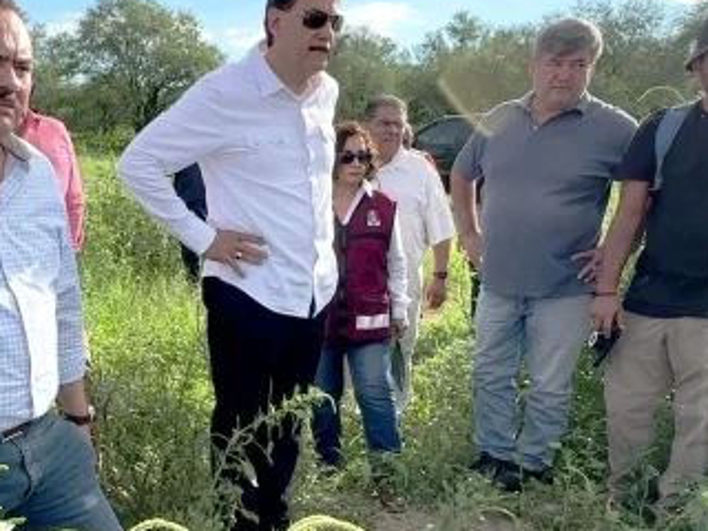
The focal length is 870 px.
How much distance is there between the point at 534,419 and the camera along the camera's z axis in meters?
3.93

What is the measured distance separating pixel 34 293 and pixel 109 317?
3.51 metres

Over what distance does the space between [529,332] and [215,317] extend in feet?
5.24

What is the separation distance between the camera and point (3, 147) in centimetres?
197

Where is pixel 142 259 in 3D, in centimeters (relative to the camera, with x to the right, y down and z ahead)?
(-211, -6, 847)

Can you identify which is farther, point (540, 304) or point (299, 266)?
point (540, 304)

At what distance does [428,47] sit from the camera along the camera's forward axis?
1929 inches

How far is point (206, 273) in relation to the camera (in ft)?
9.48

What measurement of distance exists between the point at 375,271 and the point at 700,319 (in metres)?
1.32

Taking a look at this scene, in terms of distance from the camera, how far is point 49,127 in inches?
127

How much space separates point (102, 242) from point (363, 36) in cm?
3935

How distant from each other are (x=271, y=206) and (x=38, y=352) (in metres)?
1.14

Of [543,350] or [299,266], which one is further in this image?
[543,350]

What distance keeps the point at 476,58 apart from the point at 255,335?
4224 cm

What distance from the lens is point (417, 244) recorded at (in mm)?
4730

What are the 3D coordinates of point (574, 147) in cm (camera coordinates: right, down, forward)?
(86, -47, 372)

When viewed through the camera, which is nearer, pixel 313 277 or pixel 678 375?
pixel 313 277

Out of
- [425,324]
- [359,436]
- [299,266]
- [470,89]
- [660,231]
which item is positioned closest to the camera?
[299,266]

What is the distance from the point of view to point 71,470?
6.53ft

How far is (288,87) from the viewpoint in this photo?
9.33 ft

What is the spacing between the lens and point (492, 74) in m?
41.4

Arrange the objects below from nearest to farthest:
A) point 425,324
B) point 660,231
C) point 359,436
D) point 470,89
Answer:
point 660,231 → point 359,436 → point 425,324 → point 470,89

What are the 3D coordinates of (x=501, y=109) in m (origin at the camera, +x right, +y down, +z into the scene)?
(0.62, -0.67, 3.98)
